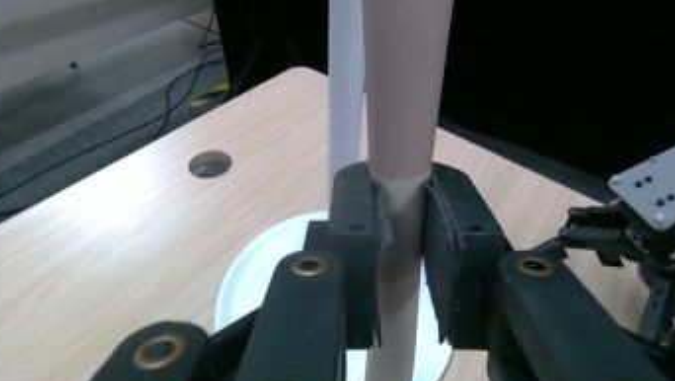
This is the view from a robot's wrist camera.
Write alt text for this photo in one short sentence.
A black robotic gripper holds a pale cylindrical rod above a white round plate on a wooden table.
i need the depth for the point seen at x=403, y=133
About 3.4 in
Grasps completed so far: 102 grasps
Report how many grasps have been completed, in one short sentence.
So far, 102 grasps have been completed.
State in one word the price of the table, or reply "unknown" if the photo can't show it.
Unknown
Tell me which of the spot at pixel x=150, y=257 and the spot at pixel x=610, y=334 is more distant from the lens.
The spot at pixel x=150, y=257
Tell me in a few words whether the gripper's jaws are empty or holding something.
Holding something
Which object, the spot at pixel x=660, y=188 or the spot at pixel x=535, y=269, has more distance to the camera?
The spot at pixel x=660, y=188
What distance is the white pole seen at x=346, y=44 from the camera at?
About 7.9 in
